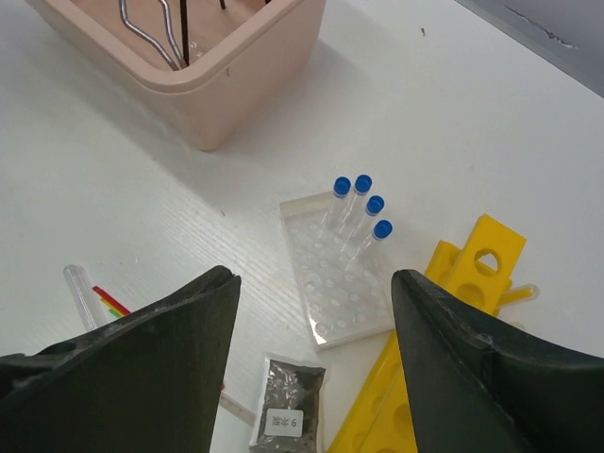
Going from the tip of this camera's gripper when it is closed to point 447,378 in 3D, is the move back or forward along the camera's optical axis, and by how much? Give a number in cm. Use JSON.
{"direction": "back", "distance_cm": 6.3}

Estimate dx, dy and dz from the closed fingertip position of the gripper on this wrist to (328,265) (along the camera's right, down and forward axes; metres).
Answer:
(0.021, 0.019, 0.235)

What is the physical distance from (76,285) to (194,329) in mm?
319

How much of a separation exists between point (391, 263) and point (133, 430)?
338 millimetres

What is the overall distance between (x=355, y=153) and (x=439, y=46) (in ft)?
0.60

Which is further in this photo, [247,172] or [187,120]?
[247,172]

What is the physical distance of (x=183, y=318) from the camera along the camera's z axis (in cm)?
9.5

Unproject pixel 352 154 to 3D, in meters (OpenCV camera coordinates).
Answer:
(0.053, -0.076, 0.424)

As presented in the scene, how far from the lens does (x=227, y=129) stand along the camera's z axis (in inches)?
15.80

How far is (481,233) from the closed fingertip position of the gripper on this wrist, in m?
0.20

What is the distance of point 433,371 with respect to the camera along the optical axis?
9.7 cm

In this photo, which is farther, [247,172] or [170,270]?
[247,172]

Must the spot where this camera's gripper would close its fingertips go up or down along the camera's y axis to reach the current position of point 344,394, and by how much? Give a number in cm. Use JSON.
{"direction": "down", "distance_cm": 12.8}

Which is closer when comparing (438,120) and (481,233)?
(481,233)

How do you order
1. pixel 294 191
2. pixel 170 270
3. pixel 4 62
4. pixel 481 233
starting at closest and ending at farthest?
pixel 481 233
pixel 170 270
pixel 294 191
pixel 4 62

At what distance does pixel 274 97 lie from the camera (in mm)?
441

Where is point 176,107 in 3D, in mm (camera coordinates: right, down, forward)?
(-95, -92, 316)

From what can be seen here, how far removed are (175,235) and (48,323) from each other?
12.8 centimetres

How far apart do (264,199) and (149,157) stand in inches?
4.86

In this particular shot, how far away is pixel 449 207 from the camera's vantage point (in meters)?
0.41

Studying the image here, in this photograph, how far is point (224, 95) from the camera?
1.076 feet

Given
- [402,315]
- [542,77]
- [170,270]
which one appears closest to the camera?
[402,315]

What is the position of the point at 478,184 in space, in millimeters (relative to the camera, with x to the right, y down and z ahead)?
(186, -44, 420)

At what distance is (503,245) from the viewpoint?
30.2 cm

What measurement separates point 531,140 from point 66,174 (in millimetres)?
489

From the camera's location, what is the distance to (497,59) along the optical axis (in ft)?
1.55

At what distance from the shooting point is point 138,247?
0.38 metres
